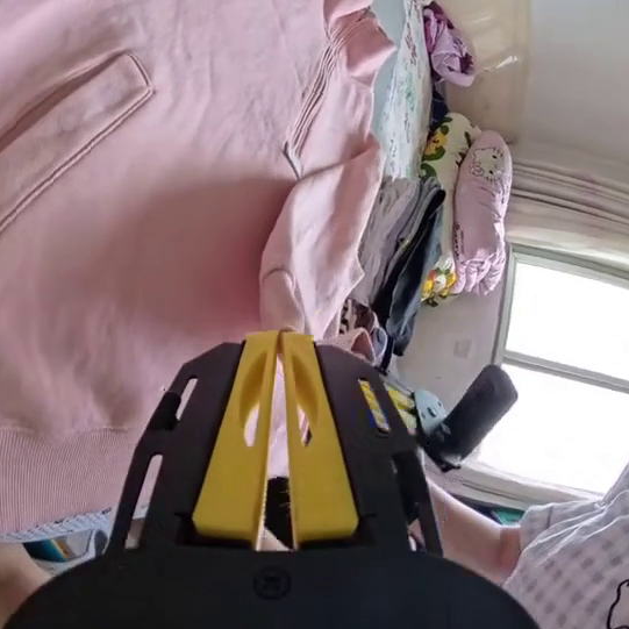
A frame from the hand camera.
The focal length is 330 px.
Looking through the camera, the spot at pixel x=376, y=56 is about 41 cm away.
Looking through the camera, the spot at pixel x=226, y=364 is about 10 cm away.
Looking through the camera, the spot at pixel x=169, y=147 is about 18 cm away.
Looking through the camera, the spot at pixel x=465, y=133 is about 137 cm away.
